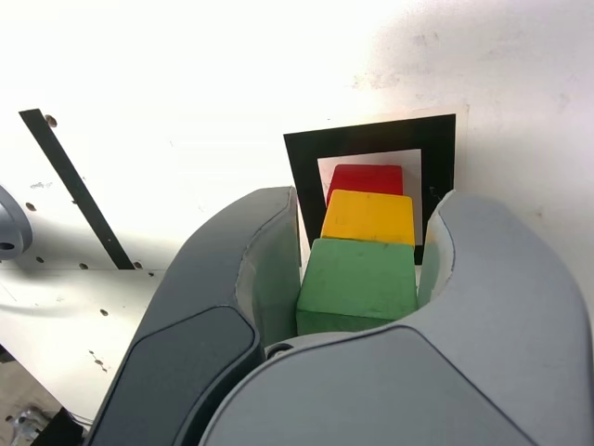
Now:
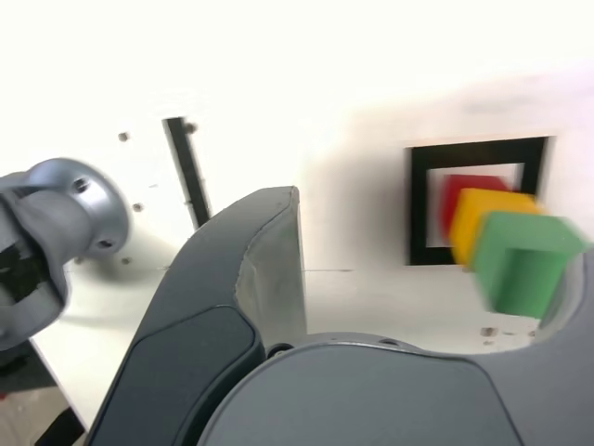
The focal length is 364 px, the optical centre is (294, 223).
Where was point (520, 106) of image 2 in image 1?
[407, 78]
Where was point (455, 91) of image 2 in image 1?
[324, 63]
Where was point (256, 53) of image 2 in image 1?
[89, 30]
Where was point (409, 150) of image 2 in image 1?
[286, 137]
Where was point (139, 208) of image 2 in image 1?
[32, 207]
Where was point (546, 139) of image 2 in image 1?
[446, 119]
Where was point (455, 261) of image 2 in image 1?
hidden
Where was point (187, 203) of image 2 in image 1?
[75, 201]
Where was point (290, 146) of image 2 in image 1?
[157, 138]
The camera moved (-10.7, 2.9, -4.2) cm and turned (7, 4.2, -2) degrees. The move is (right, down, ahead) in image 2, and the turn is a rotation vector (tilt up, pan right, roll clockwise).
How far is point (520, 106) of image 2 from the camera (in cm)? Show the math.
In image 1: (407, 78)
Lens distortion: small
Corrected for the turn = (407, 78) rotated by (-7, -4.2, 2) degrees = (379, 133)
Parallax in x = 379 − 520 = -141 px
Pixels from centre = 379 − 294 = 85 px
Depth = (focal length × move right − pixels from centre × move ahead) ÷ parallax = (364 × (-10.7) − 85 × (-4.2)) ÷ (-141) = (-3894.8 − (-357)) ÷ (-141) = -3537.8 ÷ (-141) = 25.1 cm
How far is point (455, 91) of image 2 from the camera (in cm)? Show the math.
In image 1: (324, 63)
Lens distortion: small
Corrected for the turn = (324, 63) rotated by (-7, -4.2, 2) degrees = (301, 115)
Parallax in x = 301 − 455 = -154 px
Pixels from centre = 301 − 294 = 7 px
Depth = (focal length × move right − pixels from centre × move ahead) ÷ parallax = (364 × (-10.7) − 7 × (-4.2)) ÷ (-154) = (-3894.8 − (-29.4)) ÷ (-154) = -3865.4 ÷ (-154) = 25.1 cm
